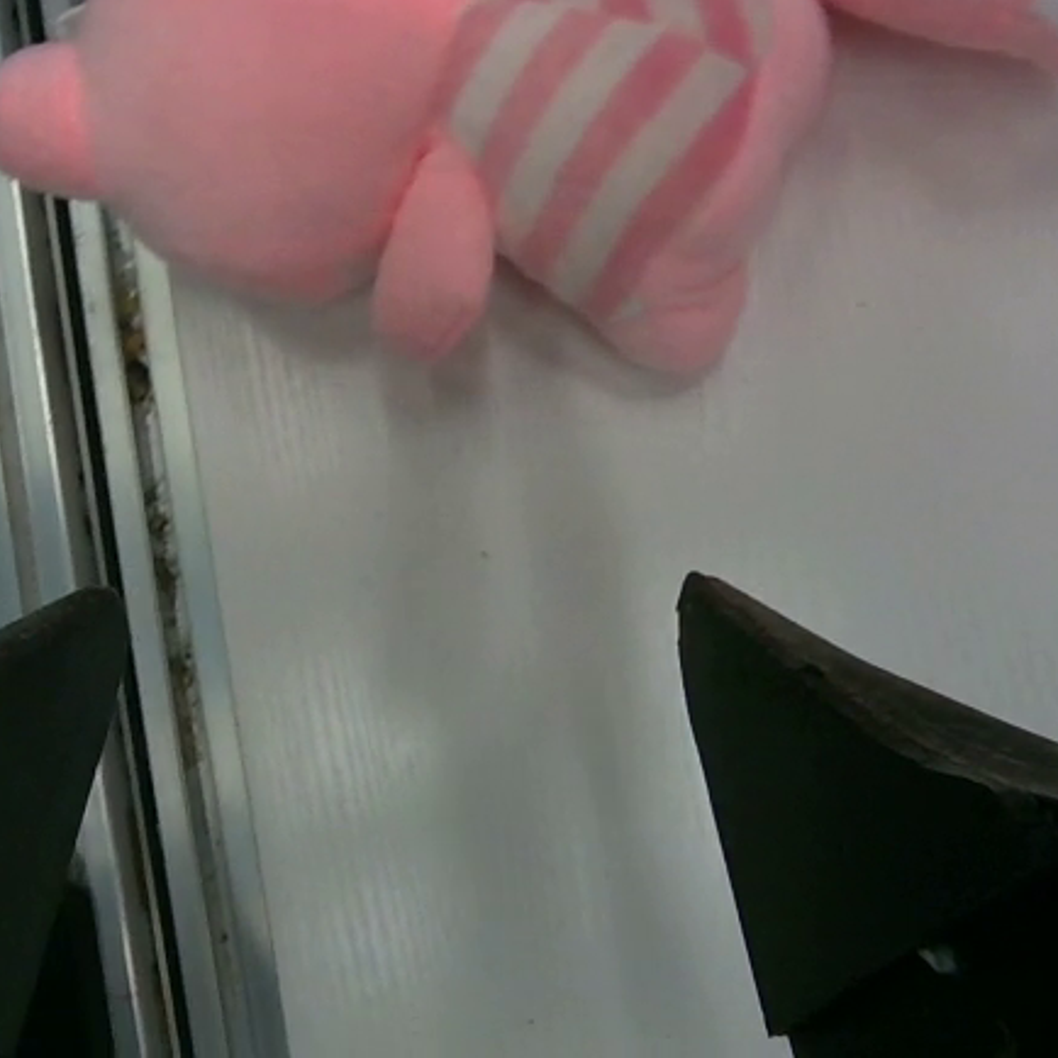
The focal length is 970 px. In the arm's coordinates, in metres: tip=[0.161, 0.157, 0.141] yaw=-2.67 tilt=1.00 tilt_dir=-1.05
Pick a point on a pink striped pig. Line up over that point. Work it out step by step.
Pink striped pig: pixel (320, 93)
Going straight down, the gripper lands at: (454, 604)
Error right in the picture ≈ -0.021 m
Error up in the picture ≈ 0.108 m
Picture right, in the arm's axes = (cos(yaw), sin(yaw)) = (cos(-2.67), sin(-2.67)) = (-0.891, -0.454)
Picture up, in the arm's axes = (-sin(yaw), cos(yaw)) = (0.454, -0.891)
Move = error right × picture right + error up × picture up = -0.021 × (-0.891, -0.454) + 0.108 × (0.454, -0.891) = (0.068, -0.087) m
Goal = tip + move = (0.161, 0.157) + (0.068, -0.087) = (0.229, 0.070) m
Distance to move = √(0.068² + (-0.087)²) = 0.110 m
Already lined up (within 0.02 m)? 0.110 ≥ 0.02, so no
